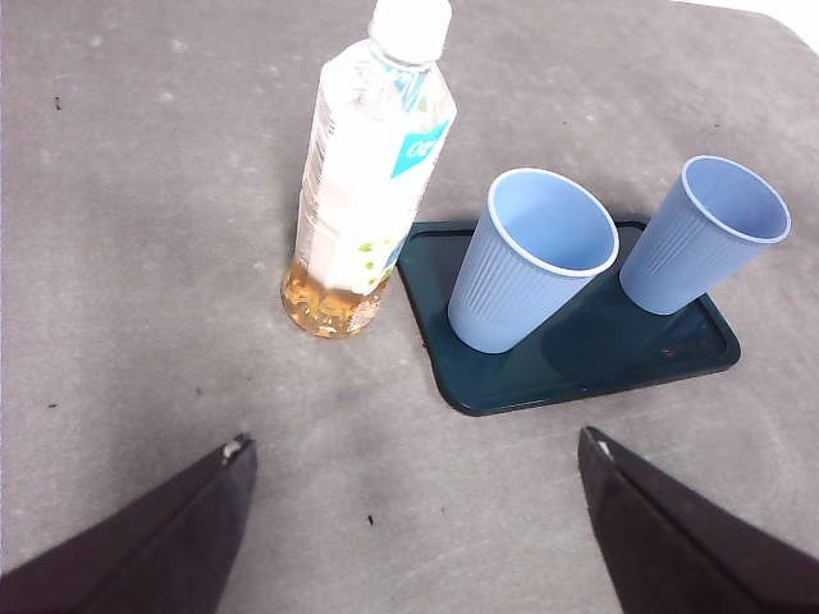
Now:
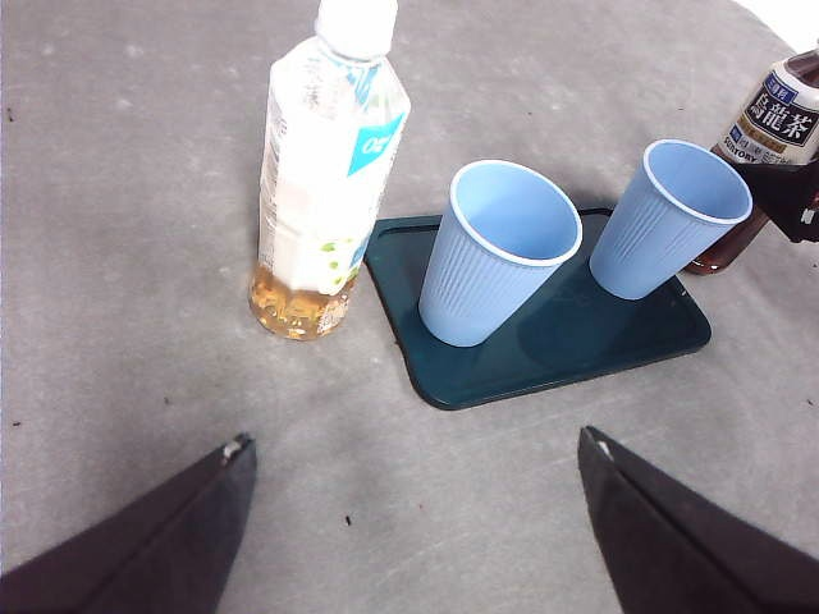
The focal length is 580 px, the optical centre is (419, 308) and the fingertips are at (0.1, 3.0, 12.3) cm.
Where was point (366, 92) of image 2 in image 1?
[415, 96]
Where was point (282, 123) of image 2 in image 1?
[330, 123]
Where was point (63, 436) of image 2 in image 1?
[96, 420]
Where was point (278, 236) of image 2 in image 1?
[317, 234]
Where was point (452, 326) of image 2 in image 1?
[481, 333]
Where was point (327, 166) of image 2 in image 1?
[371, 167]
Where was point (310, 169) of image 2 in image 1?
[354, 169]
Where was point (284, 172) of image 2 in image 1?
[327, 171]
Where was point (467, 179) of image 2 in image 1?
[505, 186]
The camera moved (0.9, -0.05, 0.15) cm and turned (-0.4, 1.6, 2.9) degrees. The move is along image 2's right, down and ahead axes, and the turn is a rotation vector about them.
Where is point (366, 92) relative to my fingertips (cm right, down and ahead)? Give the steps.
Match in image 1: (415, 96)
Lens distortion: small
With the camera's turn undone = (415, 96) rotated by (0.4, -1.6, -2.9) degrees = (388, 92)
Parallax in x = 388 - 366 = 22 px
Pixels from centre = 388 - 419 = -31 px
Depth = (focal length · move right - pixels from centre · move ahead) / parallax = (580 · 0.9 - (-31) · 0.15) / 22 = (522 - (-4.65)) / 22 = 526.65 / 22 = 23.9 cm
Right of the camera = (x - centre x) · depth / focal length = (366 - 419) · 23.9 / 580 = -2.2 cm
Down from the camera = (y - centre y) · depth / focal length = (92 - 308) · 23.9 / 580 = -8.9 cm
Offset = (right, down, depth) - fingertips = (-2.2, -8.9, 23.9) - (0.1, 3.0, 12.3) = (-2.3, -11.9, 11.6) cm
Between the fingers? no
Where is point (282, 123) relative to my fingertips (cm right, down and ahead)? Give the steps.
Match in image 1: (330, 123)
Lens distortion: small
With the camera's turn undone = (330, 123) rotated by (0.4, -1.6, -2.9) degrees = (304, 123)
Parallax in x = 304 - 282 = 22 px
Pixels from centre = 304 - 419 = -115 px
Depth = (focal length · move right - pixels from centre · move ahead) / parallax = (580 · 0.9 - (-115) · 0.15) / 22 = (522 - (-17.25)) / 22 = 539.25 / 22 = 24.5 cm
Right of the camera = (x - centre x) · depth / focal length = (282 - 419) · 24.5 / 580 = -5.8 cm
Down from the camera = (y - centre y) · depth / focal length = (123 - 308) · 24.5 / 580 = -7.8 cm
Offset = (right, down, depth) - fingertips = (-5.8, -7.8, 24.5) - (0.1, 3.0, 12.3) = (-5.9, -10.8, 12.2) cm
Between the fingers? no
